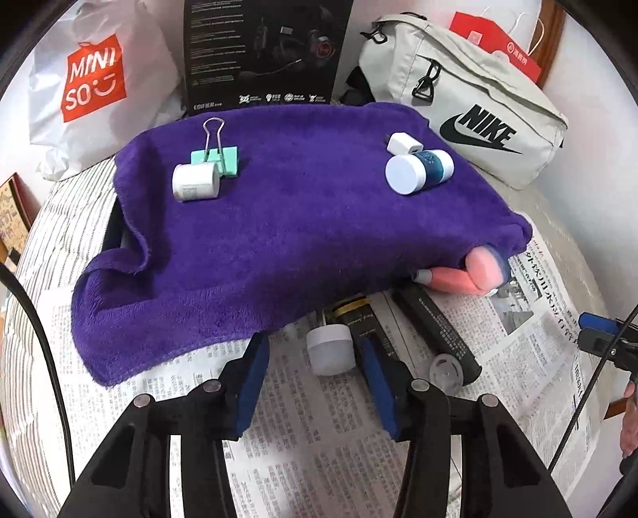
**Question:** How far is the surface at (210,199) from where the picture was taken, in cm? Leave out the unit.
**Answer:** 16.9

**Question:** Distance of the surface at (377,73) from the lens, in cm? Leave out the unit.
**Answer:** 26.2

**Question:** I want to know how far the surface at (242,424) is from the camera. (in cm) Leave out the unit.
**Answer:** 6.9

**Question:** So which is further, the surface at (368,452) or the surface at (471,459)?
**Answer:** surface at (368,452)

